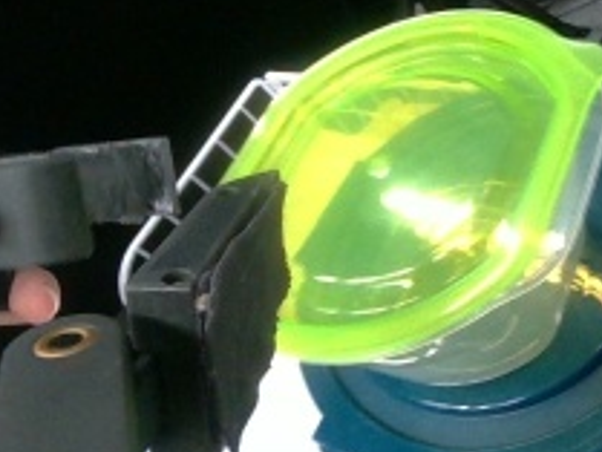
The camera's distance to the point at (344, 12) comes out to 146.2cm.
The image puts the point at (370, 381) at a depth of 19.8cm.
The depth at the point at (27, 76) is 108.0cm.
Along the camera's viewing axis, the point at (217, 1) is 126.0cm out.
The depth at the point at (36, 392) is 6.8cm.
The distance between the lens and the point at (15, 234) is 15.7cm.
